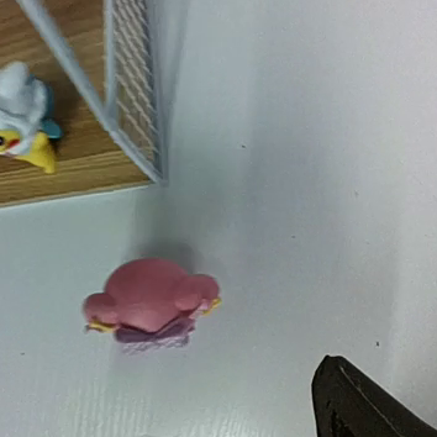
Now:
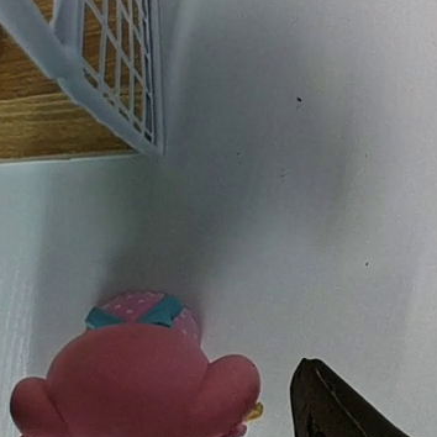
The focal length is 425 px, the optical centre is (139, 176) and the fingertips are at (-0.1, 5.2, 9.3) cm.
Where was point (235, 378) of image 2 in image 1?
[204, 278]
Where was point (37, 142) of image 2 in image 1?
[94, 181]
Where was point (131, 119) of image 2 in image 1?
[148, 163]
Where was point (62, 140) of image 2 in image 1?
[109, 178]
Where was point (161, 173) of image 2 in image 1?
[166, 194]
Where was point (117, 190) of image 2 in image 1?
[142, 207]
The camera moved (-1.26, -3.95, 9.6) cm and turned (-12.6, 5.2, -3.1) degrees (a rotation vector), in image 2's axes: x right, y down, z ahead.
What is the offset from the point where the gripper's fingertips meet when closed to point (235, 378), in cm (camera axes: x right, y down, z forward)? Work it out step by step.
Match in image 1: (204, 278)
Lens distortion: too large to triangulate
Estimated depth ~ 8.3 cm
Right of the camera ~ 2.1 cm
Down from the camera ~ 4.4 cm
Offset = (right, down, depth) - fingertips = (2.1, 4.4, 8.3) - (-0.1, 5.2, 9.3) = (2.2, -0.8, -1.0) cm
Between the fingers? maybe
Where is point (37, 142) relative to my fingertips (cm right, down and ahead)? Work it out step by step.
Match in image 1: (94, 181)
Lens distortion: small
Without the rotation = (94, 181) rotated by (12.6, -5.2, 3.1) degrees = (55, 82)
Disparity in y = 82 - 142 = -60 px
Pixels from centre = 82 - 176 = -94 px
Depth = (focal length * move down - pixels from centre * move ahead) / disparity = (425 * (-3.95) - (-94) * 9.6) / (-60) = (-1678.75 - (-902.4)) / (-60) = -776.35 / (-60) = 12.9 cm
Right of the camera = (x - centre x) * depth / focal length = (37 - 139) * 12.9 / 425 = -3.1 cm
Down from the camera = (y - centre y) * depth / focal length = (142 - 176) * 12.9 / 425 = -1.0 cm
Offset = (right, down, depth) - fingertips = (-3.1, -1.0, 12.9) - (-0.1, 5.2, 9.3) = (-3.0, -6.2, 3.6) cm
Between the fingers? no
